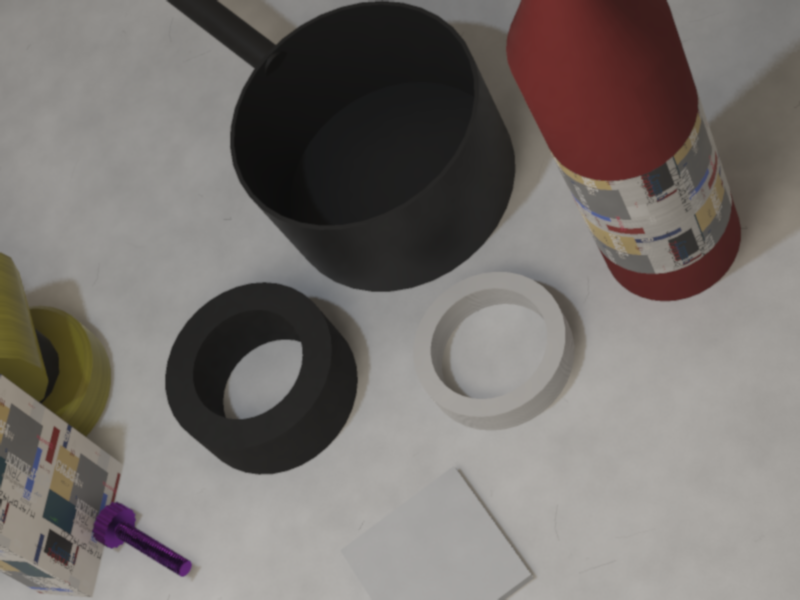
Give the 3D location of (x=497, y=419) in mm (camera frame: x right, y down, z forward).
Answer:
(60, 74, 1036)

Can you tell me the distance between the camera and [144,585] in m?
1.086

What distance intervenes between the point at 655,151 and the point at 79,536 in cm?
45.0

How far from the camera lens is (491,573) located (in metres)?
1.004

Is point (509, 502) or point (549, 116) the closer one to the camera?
point (549, 116)

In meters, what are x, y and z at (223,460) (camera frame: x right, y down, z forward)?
(-0.114, 0.104, 1.090)

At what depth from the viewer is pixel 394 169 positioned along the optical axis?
3.799ft

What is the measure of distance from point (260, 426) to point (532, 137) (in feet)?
0.893

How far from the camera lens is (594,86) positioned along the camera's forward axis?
0.847m

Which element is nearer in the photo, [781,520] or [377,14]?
[781,520]

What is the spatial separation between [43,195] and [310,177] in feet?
0.717

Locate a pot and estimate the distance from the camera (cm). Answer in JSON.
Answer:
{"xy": [368, 140], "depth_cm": 117.6}

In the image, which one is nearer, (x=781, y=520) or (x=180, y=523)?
(x=781, y=520)

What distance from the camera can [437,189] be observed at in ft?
3.401

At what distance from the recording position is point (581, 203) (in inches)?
38.28

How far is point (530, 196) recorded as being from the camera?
1118mm

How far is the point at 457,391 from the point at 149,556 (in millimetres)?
223

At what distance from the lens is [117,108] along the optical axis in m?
1.270
